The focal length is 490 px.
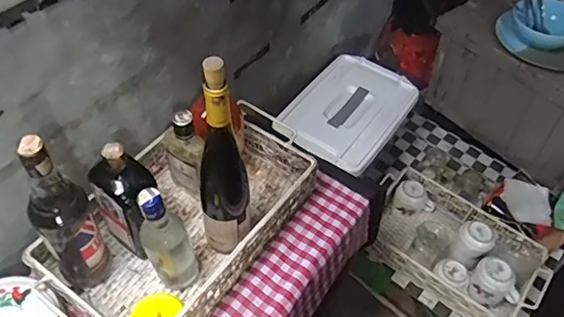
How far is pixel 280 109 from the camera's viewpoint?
1335 millimetres

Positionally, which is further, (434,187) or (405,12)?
(405,12)

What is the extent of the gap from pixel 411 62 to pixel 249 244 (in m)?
1.21

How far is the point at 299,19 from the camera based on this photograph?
3.860 feet

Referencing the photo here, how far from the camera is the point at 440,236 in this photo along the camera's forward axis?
1.14 metres

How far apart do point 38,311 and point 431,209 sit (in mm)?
972

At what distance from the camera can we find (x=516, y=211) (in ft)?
4.07

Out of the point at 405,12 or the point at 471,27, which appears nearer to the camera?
the point at 471,27

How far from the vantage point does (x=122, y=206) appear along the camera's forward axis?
68.6cm

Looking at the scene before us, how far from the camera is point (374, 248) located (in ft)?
3.93

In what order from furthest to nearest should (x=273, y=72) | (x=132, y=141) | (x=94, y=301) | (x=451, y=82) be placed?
(x=451, y=82)
(x=273, y=72)
(x=132, y=141)
(x=94, y=301)

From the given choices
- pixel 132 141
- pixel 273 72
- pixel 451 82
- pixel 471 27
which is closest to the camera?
pixel 132 141

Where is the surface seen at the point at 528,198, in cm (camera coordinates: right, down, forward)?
(63.6, 10.4, 125.7)

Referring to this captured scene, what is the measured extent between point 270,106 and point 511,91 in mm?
671

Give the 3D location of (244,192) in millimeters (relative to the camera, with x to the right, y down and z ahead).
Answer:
(-56, 51, 725)

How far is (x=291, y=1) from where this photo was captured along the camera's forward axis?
1096 mm

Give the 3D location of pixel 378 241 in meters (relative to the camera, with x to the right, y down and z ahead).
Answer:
(0.233, 0.199, 1.174)

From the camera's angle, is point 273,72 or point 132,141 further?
point 273,72

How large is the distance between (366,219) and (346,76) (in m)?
0.56

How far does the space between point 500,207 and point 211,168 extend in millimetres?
868

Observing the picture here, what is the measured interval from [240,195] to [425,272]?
60.6cm

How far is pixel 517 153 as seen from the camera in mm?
1506
